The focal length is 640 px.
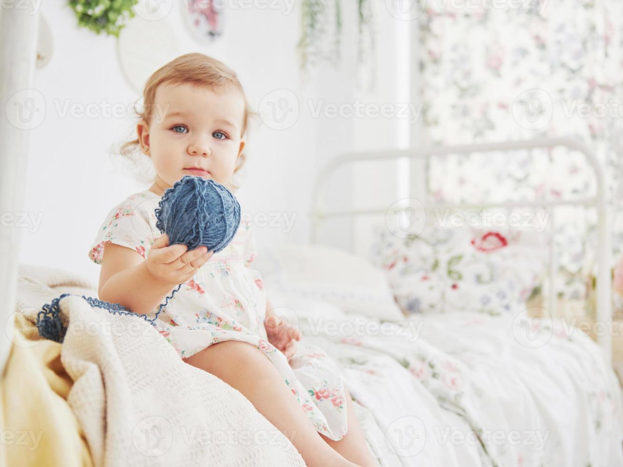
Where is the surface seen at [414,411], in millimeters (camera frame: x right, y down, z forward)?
(173, 300, 1071)

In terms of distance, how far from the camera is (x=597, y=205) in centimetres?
206

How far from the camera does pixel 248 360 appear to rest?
2.53 feet

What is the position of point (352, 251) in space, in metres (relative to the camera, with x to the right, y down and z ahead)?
(0.18, 0.08, 2.81)

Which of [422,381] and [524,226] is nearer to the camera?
[422,381]

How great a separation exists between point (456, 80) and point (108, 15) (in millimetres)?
1573

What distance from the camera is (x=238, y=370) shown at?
763 millimetres

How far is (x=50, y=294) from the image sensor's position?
0.97 meters

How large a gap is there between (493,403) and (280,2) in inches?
78.8

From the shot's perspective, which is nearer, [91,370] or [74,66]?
[91,370]

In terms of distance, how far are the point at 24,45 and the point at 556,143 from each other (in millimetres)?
1943

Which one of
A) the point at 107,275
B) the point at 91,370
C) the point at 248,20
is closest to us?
the point at 91,370

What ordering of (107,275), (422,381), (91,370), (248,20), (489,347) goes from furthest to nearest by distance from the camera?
1. (248,20)
2. (489,347)
3. (422,381)
4. (107,275)
5. (91,370)

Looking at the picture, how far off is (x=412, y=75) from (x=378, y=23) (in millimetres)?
278

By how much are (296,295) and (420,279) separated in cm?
51

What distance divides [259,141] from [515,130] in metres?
1.08

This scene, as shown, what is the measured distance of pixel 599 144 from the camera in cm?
254

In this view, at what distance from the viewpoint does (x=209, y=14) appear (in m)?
2.28

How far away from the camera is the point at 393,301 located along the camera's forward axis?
2.05 metres

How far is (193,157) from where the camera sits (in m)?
0.89

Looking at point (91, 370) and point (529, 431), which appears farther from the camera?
point (529, 431)

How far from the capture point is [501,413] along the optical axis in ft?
4.05

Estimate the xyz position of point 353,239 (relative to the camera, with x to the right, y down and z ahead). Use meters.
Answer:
(0.19, 0.03, 2.81)
